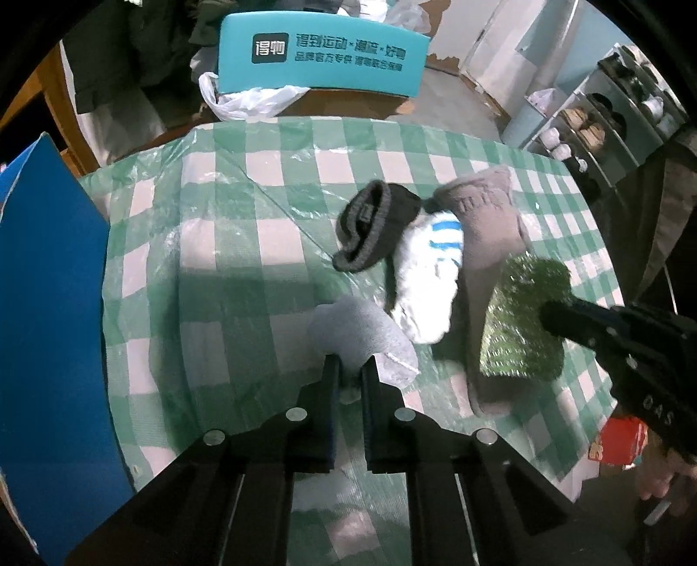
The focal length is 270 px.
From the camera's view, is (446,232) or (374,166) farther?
(374,166)

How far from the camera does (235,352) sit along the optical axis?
0.140 m

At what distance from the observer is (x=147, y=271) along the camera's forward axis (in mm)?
142

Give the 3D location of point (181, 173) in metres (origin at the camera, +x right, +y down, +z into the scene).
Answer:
(-0.126, -0.091, 0.160)

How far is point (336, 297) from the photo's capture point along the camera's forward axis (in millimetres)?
178

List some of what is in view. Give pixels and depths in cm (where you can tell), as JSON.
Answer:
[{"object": "long taupe sock", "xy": [488, 244], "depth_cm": 17.3}, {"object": "green-and-white checked plastic cover", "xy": [244, 244], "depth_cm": 16.4}, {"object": "teal box", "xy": [323, 55]}, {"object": "pale grey soft cloth", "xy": [362, 333], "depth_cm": 11.6}, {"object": "white plastic bag", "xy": [248, 102], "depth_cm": 29.6}, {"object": "blue box", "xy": [48, 314]}]

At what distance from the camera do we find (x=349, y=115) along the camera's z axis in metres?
0.418

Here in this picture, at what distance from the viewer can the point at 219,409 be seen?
12.4 centimetres

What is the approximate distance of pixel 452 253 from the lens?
161mm

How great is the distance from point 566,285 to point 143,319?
25.8cm

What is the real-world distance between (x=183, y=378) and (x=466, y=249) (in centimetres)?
20.4

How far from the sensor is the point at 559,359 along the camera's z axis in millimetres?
130

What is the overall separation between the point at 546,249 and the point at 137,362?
418 millimetres

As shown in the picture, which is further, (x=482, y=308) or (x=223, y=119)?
(x=223, y=119)

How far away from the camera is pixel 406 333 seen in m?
0.157

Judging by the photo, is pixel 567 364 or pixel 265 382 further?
pixel 567 364

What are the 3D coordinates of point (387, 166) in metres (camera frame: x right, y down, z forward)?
(0.038, -0.117, 0.224)

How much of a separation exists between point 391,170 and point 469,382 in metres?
0.193
